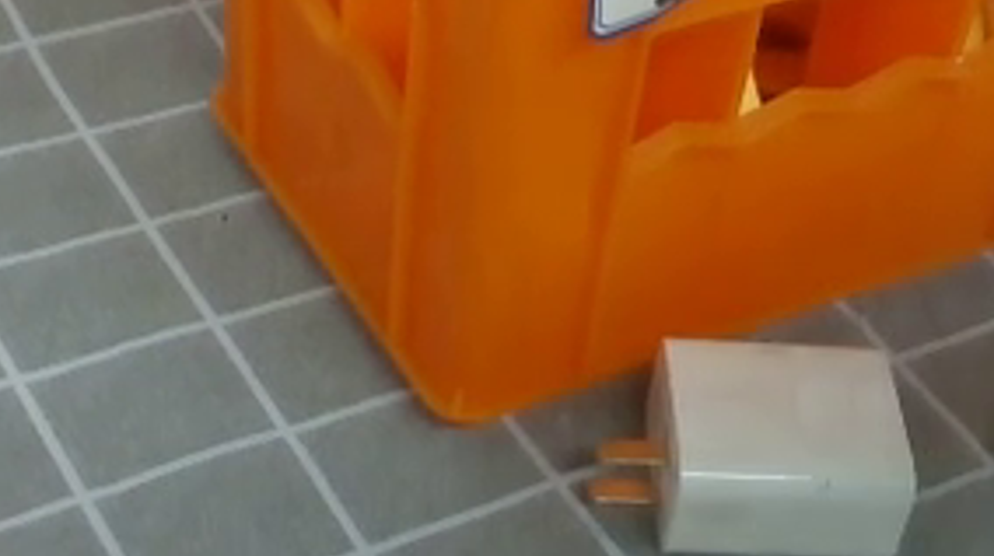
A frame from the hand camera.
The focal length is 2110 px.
How much jaw opening does the white plug-in charger block at <778, 452> require?
Options: 65mm | 111mm
65mm
